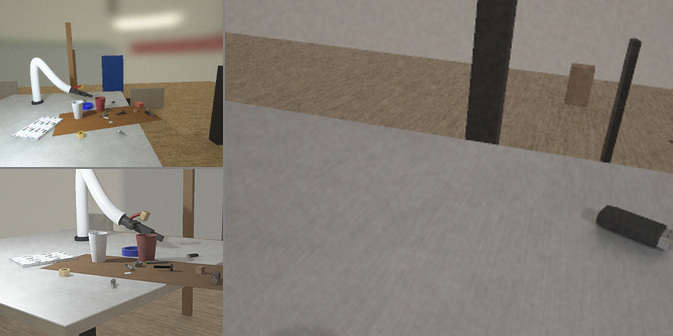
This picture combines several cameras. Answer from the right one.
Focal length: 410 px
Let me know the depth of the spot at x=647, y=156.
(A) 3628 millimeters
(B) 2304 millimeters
B

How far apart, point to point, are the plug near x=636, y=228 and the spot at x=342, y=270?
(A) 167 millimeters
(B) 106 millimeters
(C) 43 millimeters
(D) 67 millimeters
A

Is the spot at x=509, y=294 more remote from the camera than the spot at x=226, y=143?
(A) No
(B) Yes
A

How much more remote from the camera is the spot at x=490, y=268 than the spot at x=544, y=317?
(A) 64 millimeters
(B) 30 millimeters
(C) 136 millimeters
B

